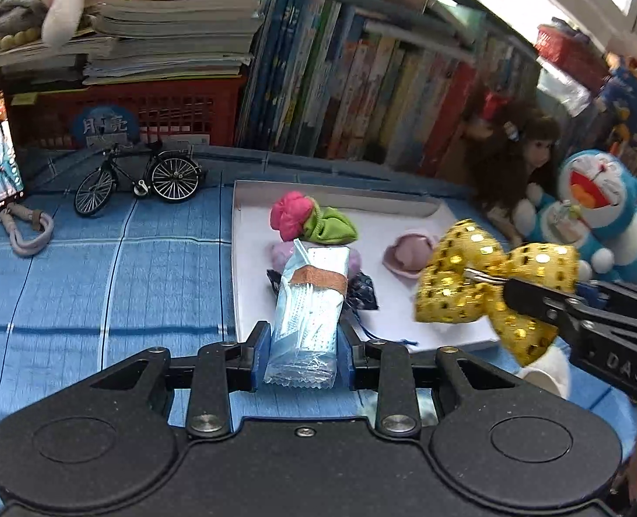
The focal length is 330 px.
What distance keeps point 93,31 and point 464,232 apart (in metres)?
0.43

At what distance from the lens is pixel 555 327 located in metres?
0.14

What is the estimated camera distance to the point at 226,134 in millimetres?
409

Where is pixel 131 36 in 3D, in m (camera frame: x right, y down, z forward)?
(-0.211, -0.253, 0.263)

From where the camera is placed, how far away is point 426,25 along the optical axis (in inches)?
14.96

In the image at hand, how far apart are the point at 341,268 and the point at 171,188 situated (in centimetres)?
29.5

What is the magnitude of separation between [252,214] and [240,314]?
14.0 cm

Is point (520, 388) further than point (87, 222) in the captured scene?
No

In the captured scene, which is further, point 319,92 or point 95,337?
point 319,92

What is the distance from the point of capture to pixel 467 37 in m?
0.40

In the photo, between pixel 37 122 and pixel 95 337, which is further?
pixel 37 122

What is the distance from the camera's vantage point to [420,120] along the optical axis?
0.52 meters

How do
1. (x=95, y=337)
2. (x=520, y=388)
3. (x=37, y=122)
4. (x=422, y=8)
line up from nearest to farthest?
1. (x=520, y=388)
2. (x=95, y=337)
3. (x=37, y=122)
4. (x=422, y=8)

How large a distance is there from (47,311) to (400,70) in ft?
1.86

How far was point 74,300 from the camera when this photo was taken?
244mm

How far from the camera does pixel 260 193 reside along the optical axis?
0.39 m

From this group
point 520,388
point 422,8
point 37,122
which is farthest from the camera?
point 422,8

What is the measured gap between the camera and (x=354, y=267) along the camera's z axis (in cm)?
29.6

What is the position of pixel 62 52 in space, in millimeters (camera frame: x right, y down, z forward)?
(-280, -227, 220)

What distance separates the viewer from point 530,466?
42mm

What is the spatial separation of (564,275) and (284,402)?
22.1cm

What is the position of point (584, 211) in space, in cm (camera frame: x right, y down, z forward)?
(44.2, -7.4, 40.4)

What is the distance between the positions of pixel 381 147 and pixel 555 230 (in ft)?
1.13
